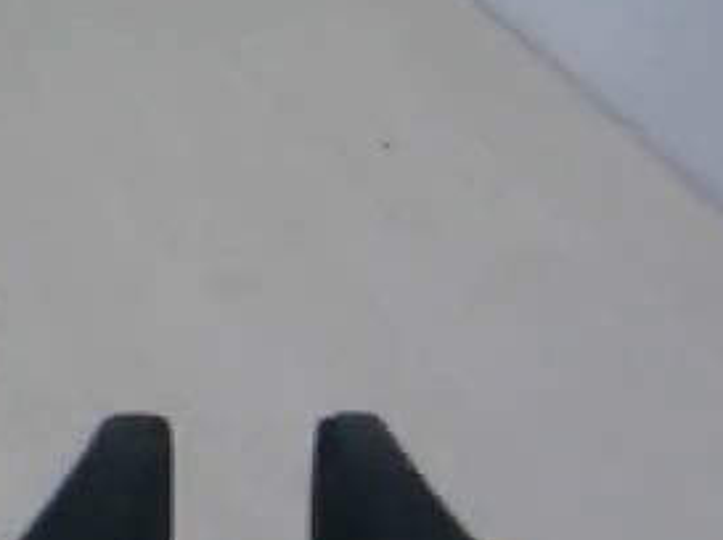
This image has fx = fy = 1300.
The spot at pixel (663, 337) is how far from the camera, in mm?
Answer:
417 millimeters.
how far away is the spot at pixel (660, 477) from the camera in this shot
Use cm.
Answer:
39.2 centimeters.
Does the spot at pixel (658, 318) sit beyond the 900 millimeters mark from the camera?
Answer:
No.
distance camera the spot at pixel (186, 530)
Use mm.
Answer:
343 millimeters.
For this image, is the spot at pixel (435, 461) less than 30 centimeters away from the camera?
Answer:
No.
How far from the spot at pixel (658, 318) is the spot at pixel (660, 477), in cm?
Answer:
5.2 centimeters.
